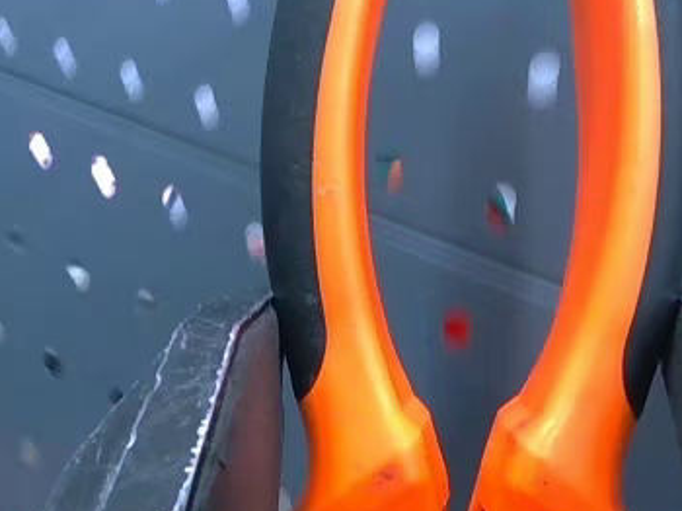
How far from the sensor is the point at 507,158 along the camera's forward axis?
0.141 m

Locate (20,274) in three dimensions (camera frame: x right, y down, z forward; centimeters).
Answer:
(-8.0, 0.4, 20.0)

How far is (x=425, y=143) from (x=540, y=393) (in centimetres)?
7.1

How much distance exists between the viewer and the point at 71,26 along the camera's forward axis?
0.185 meters

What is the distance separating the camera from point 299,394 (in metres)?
0.092

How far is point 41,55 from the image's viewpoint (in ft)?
0.628

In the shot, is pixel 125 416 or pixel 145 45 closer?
pixel 125 416

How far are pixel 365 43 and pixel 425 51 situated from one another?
2.28 inches

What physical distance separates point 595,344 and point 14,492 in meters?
0.172

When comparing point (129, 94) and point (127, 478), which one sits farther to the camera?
point (129, 94)

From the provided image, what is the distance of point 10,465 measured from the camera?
207mm

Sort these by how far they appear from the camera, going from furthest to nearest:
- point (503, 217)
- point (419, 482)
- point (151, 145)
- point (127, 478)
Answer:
point (151, 145)
point (503, 217)
point (419, 482)
point (127, 478)

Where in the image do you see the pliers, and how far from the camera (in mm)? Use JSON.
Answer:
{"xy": [616, 127], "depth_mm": 86}

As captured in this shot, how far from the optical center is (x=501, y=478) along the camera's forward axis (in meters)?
0.087

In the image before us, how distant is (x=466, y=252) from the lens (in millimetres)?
147

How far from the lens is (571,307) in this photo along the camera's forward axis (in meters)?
0.089

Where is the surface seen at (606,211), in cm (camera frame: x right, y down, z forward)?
(3.1, -0.5, 8.6)

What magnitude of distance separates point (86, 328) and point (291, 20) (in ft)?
0.396
